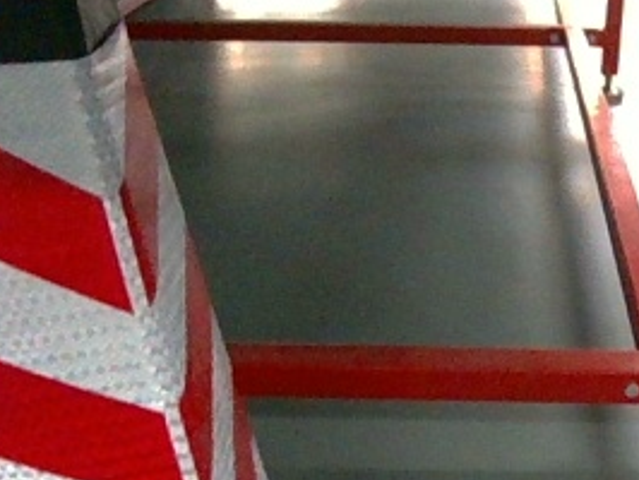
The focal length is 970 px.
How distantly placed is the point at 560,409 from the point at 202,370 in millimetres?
571

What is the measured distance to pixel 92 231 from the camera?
54.2 cm

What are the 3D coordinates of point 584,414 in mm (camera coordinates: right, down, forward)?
(304, 200, 1068)

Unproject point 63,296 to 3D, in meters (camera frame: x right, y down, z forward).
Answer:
(-0.137, 0.032, 0.552)

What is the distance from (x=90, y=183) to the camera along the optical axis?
53.6 cm

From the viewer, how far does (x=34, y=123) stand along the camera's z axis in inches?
20.67

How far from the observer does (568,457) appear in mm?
1001

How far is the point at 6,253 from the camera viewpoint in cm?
54.4

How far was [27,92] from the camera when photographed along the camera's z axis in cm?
52.1

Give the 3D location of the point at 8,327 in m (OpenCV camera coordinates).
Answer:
(-0.168, 0.050, 0.557)

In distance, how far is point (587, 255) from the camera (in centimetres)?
145.6

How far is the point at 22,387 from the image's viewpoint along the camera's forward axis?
568 mm

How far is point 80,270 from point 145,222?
0.046 metres

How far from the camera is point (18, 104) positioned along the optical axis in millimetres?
522
